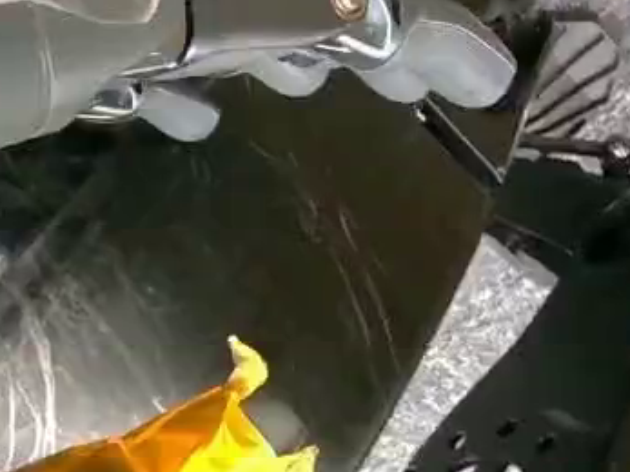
Which of these is closer to the viewer: the point at (x=365, y=209) or the point at (x=11, y=371)?
point at (x=11, y=371)

At what distance from the camera does the point at (x=609, y=127) appear (inches)?
27.3

How far into the scene is the point at (x=282, y=244), counting from the camera (inches)?
7.6

What's the length of the vector from the point at (x=480, y=169) to the point at (x=385, y=211) (inches)?
1.7

Depth to the point at (x=478, y=218), please. Measure in inches.
9.3

Is the point at (x=385, y=211) more than 10 in from where the picture was taken?
No.

